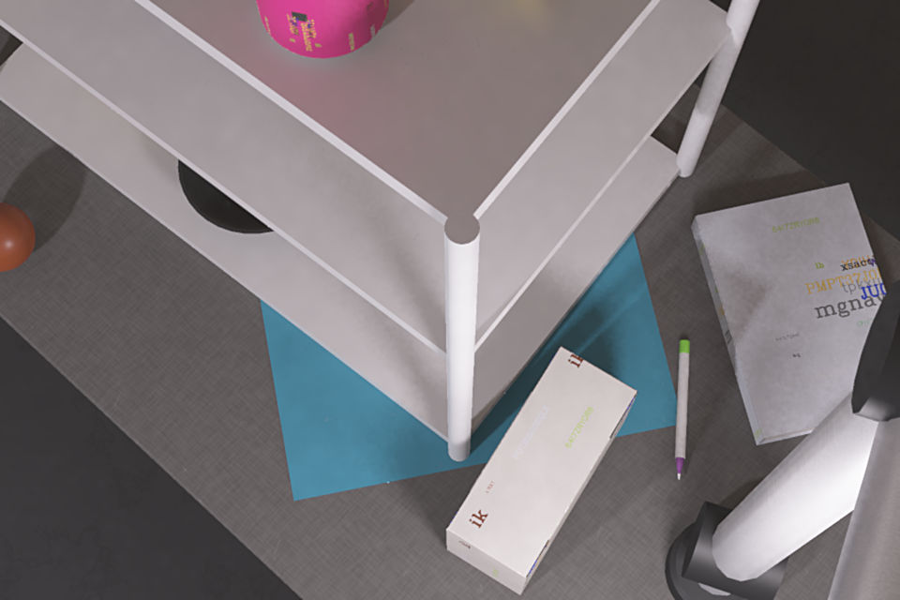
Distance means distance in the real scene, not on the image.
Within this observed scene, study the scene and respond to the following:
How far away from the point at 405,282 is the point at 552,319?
0.878ft

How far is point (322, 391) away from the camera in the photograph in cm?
118.0

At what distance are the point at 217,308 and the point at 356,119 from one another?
51.7cm

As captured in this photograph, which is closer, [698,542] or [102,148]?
[698,542]

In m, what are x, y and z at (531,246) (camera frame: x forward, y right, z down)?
(0.950, 0.053, -0.035)

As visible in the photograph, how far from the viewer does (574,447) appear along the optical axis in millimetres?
1064

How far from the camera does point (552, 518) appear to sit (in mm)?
1048

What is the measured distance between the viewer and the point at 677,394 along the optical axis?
46.45 inches

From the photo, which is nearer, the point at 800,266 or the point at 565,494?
the point at 565,494

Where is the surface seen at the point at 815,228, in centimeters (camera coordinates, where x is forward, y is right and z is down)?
(119.8, 30.1, -5.9)

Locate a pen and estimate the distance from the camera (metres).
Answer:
[682, 404], 1.169 metres

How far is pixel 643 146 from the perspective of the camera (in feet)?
4.043

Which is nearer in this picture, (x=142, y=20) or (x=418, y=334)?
(x=418, y=334)

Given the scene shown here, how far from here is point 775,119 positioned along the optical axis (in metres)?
1.993

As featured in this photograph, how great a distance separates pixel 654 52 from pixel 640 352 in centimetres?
28.8

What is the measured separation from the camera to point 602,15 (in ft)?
2.414

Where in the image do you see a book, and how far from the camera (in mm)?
(791, 303), 1178 mm

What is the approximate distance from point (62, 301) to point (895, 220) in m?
1.183

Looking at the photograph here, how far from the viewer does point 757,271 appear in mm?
1187
